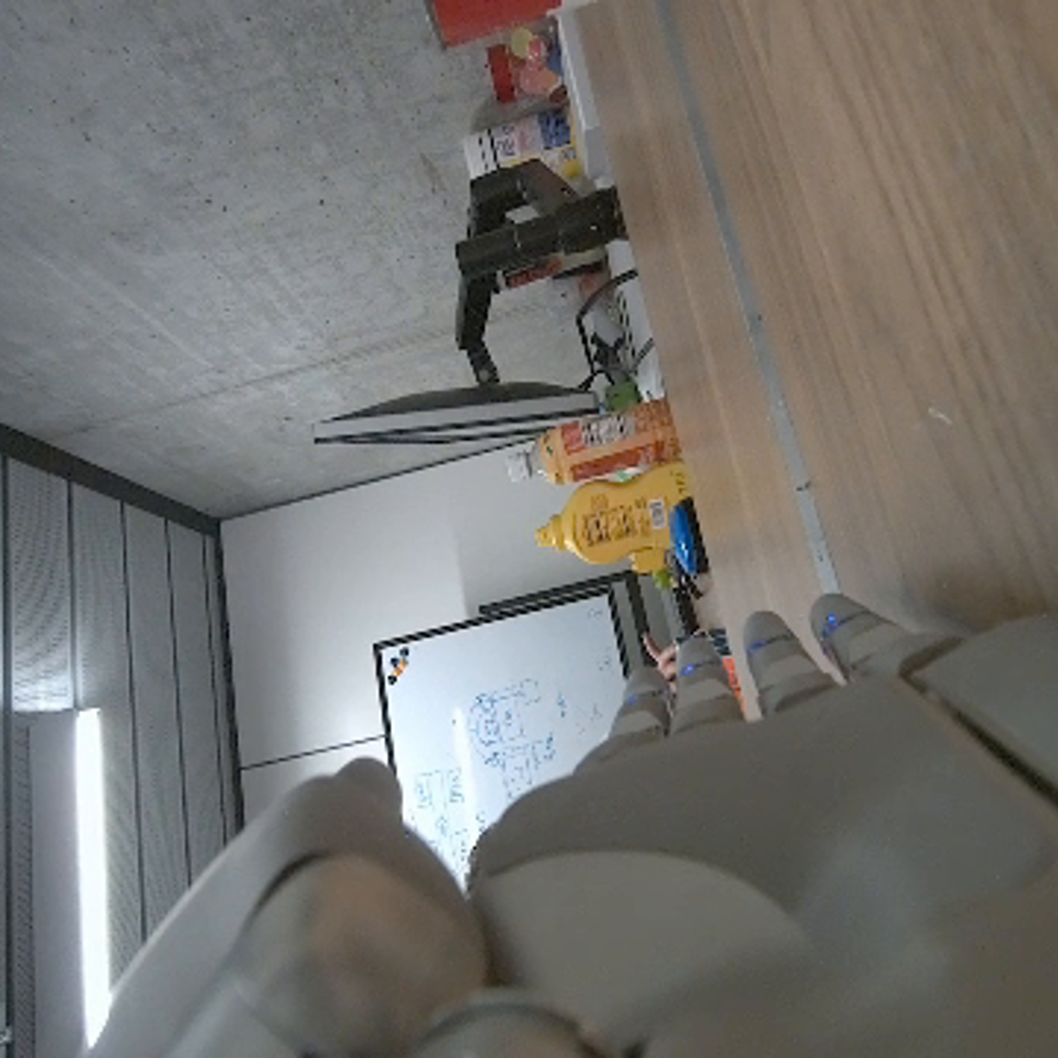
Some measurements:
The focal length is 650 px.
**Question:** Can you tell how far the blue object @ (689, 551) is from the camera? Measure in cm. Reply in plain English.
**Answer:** Seen from the camera, the blue object @ (689, 551) lies at a depth of 65cm.

